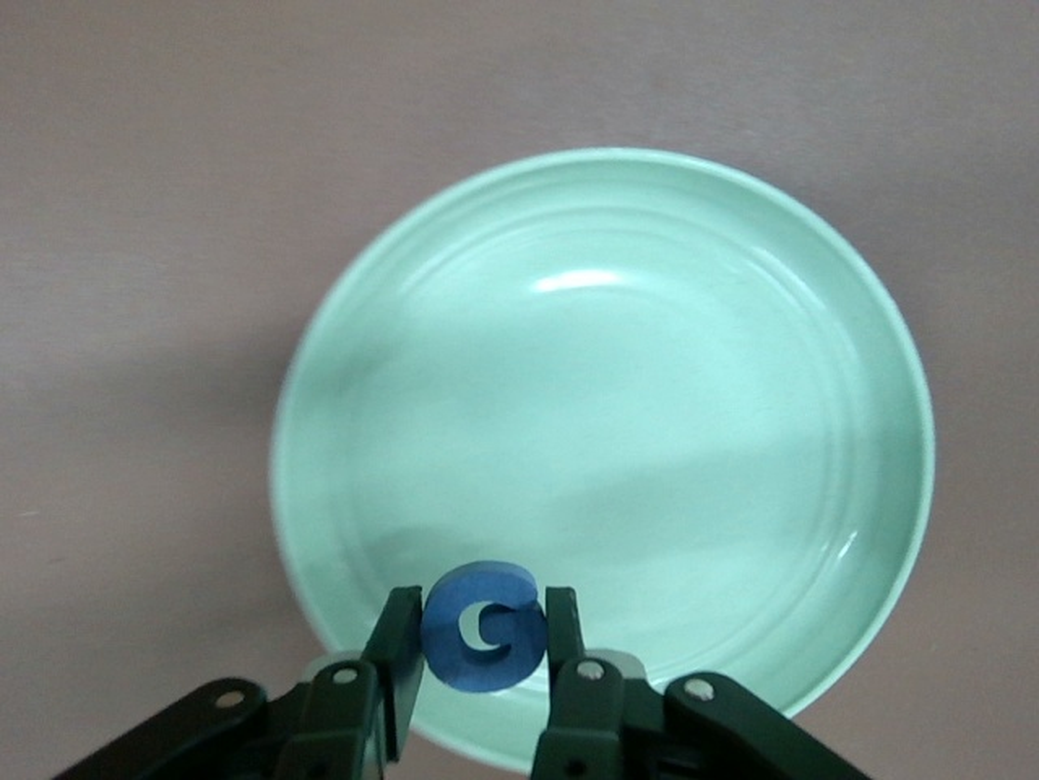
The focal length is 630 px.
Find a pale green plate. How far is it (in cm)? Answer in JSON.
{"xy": [682, 407], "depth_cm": 20.6}
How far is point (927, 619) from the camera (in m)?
0.226
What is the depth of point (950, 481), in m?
0.215
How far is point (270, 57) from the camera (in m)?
0.189
